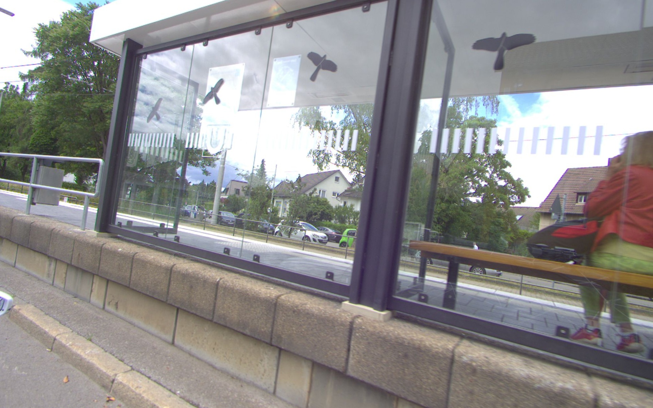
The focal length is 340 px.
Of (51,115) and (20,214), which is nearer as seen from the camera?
(20,214)

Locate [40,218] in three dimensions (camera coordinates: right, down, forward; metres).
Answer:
(-4.45, 0.08, 5.20)

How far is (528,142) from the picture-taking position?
6.18ft

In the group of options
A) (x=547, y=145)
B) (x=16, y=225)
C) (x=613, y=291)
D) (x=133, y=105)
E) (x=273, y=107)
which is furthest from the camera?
(x=16, y=225)

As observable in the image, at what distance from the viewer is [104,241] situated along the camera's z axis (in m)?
3.81

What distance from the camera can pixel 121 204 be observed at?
4.00 metres

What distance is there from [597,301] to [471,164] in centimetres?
2605

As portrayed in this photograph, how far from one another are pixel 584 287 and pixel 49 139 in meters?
44.7

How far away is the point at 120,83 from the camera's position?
3.98m

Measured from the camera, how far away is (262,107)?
2.88 m

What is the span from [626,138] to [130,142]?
4.45 metres

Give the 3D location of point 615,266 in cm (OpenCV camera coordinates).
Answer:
(164, 29, 192)

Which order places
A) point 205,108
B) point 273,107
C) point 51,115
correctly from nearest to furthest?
point 273,107, point 205,108, point 51,115

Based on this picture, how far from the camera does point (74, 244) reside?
3.85 m

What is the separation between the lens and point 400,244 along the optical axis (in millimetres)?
2180

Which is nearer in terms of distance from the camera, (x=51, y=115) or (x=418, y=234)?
(x=418, y=234)

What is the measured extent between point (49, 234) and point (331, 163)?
15.9 meters

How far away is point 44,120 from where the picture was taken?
2891 cm

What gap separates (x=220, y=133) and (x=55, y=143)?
4265 centimetres

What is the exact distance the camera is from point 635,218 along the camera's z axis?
1853 millimetres

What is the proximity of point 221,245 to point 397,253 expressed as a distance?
351 cm

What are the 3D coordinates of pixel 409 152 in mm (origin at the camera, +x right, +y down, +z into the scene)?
(518, -369, 2135)
